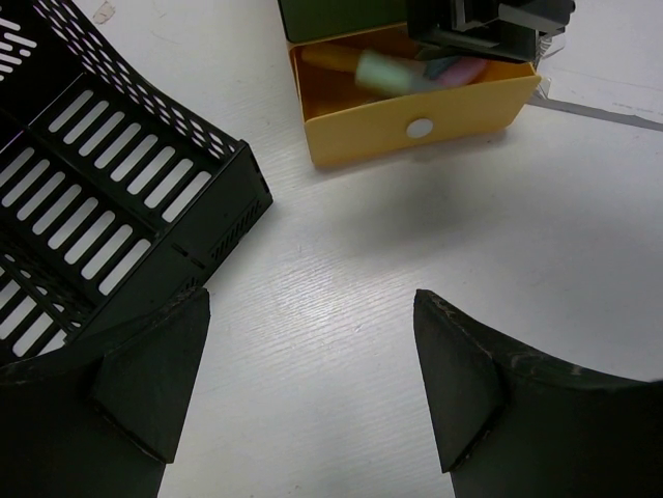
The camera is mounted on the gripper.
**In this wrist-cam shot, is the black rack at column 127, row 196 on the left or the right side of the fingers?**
Left.

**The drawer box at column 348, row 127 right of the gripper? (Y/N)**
Y.

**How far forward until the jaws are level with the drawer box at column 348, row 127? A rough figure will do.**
20 cm.

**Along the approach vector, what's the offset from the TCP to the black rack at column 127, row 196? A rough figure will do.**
20 cm.

